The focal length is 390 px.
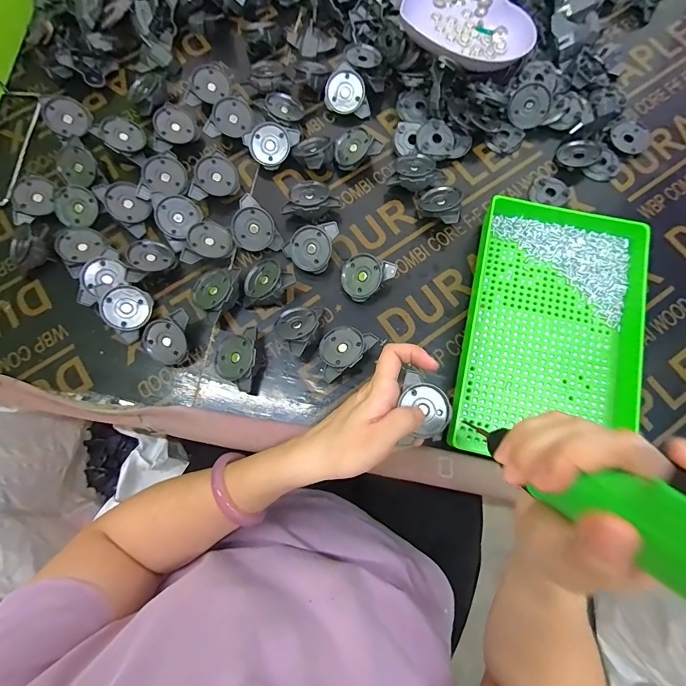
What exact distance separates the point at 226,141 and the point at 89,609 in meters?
0.449

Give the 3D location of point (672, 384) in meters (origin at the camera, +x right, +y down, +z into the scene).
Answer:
(0.314, 0.039, 0.371)

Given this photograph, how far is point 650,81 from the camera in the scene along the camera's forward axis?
1.466 ft

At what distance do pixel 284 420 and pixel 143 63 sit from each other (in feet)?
1.460

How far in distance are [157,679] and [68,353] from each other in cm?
29.1

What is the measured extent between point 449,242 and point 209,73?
0.324m

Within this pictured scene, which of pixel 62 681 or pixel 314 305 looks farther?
pixel 314 305

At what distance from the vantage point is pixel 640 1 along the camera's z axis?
458 millimetres

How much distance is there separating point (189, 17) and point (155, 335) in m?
0.386

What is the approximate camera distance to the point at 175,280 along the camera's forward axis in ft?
1.314

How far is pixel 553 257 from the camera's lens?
38.6 cm

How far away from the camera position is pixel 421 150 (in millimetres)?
417

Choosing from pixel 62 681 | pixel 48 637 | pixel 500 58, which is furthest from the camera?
pixel 500 58

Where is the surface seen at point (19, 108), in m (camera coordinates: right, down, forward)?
(-0.379, -0.275, 0.454)

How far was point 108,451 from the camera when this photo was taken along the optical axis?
831mm

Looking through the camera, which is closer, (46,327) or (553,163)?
(46,327)

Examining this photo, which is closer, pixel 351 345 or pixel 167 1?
pixel 351 345

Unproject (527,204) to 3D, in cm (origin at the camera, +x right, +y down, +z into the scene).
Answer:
(18.5, -13.8, 38.9)

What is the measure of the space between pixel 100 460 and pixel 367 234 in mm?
767

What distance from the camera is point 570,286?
1.249 ft

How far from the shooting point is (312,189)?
1.341ft

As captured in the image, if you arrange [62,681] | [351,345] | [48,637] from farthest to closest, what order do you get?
[351,345] > [48,637] > [62,681]

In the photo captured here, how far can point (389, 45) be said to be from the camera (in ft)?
1.408
